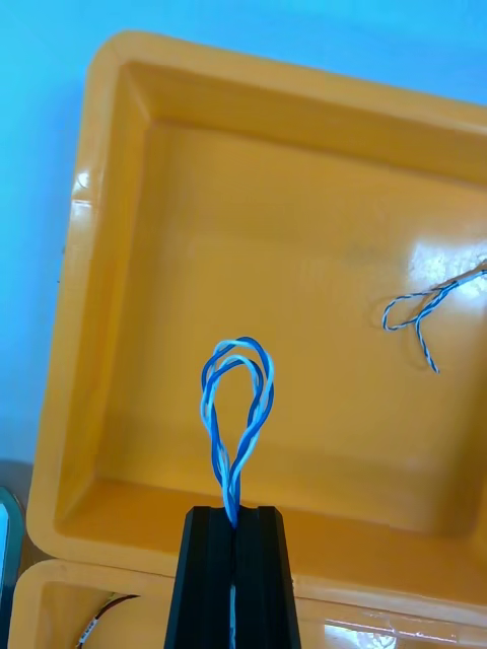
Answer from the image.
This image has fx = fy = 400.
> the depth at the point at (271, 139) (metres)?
0.278
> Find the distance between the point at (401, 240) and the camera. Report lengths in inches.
11.4
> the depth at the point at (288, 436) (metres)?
0.306
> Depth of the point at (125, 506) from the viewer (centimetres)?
28.3
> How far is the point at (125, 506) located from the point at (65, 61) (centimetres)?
31.4
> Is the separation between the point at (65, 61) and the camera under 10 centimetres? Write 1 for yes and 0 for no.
0
